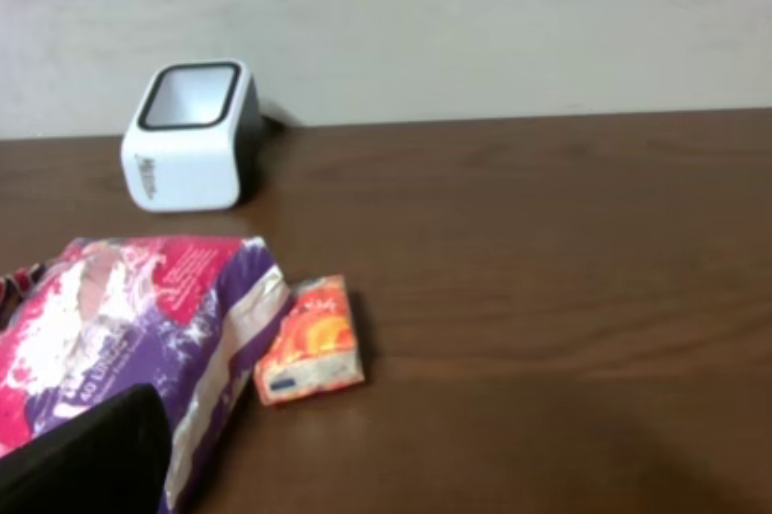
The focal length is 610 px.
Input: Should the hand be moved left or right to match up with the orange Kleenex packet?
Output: Left
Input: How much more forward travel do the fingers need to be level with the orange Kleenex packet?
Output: 16.6 centimetres
